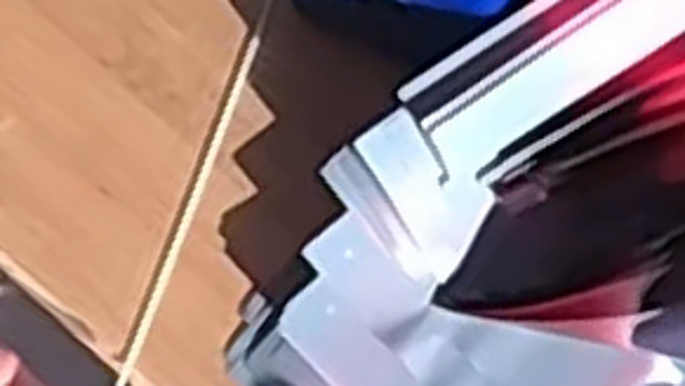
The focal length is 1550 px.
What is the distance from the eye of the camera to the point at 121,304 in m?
0.439

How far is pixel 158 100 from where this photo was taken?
0.469 m

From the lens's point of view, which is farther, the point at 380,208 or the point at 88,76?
the point at 88,76

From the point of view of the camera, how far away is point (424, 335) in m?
0.426

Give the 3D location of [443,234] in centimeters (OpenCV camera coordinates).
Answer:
(2.8, 1.1, 42.8)

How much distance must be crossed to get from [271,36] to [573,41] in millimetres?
103

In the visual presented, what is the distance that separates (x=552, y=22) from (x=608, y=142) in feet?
0.122

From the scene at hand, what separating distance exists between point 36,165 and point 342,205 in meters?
0.094

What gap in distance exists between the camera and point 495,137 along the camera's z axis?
0.422 m

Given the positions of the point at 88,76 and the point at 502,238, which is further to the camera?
the point at 88,76

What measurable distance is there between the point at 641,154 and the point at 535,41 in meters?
0.044

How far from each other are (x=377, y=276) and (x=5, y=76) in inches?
5.23

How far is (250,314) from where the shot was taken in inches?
17.29

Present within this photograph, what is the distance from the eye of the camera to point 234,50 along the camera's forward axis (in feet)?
1.562

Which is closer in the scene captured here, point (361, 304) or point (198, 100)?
point (361, 304)

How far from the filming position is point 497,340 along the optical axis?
0.429 meters

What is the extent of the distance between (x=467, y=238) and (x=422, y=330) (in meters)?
0.028

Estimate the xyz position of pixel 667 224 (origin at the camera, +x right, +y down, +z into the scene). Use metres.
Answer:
(0.090, 0.009, 0.424)

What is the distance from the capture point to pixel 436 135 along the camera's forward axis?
41.8 centimetres

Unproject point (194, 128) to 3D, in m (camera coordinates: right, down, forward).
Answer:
(-0.043, -0.019, 0.463)

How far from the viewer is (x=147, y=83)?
0.472 m
